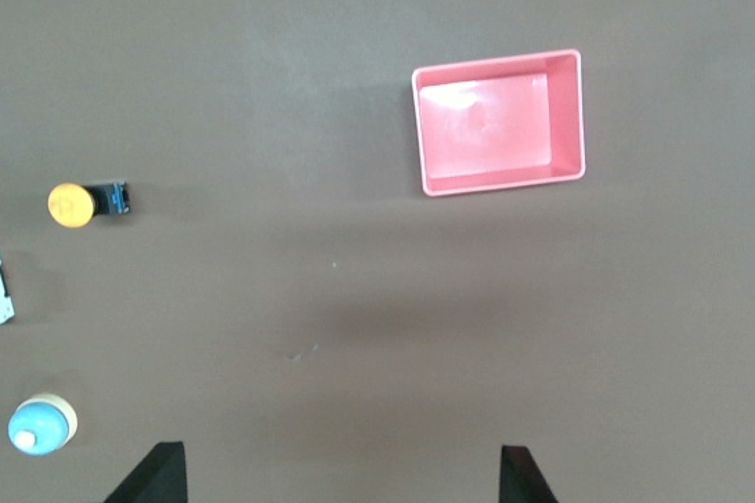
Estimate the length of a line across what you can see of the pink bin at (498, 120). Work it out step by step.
Real span ≈ 15.2 cm
Edges: (418, 132), (580, 113)
Apparent span = √((580 − 418)² + (132 − 113)²) = 163 px
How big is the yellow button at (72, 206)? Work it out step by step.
Real span ≈ 4.1 cm
Edges: (54, 188), (87, 221)
Apparent span = √((87 − 54)² + (221 − 188)²) = 47 px
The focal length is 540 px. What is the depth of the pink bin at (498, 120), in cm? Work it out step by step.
Distance = focal length × real span / apparent span = 540 × 15.2 / 163 = 50.4 cm
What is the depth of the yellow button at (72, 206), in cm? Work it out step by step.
Distance = focal length × real span / apparent span = 540 × 4.1 / 47 = 47.1 cm
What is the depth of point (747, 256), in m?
0.56
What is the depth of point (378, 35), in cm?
51.1
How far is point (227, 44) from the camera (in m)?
0.51
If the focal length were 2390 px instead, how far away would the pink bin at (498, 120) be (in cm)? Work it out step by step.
Distance = focal length × real span / apparent span = 2390 × 15.2 / 163 = 222.9 cm
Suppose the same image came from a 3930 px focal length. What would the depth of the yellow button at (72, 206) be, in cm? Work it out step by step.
Distance = focal length × real span / apparent span = 3930 × 4.1 / 47 = 342.8 cm
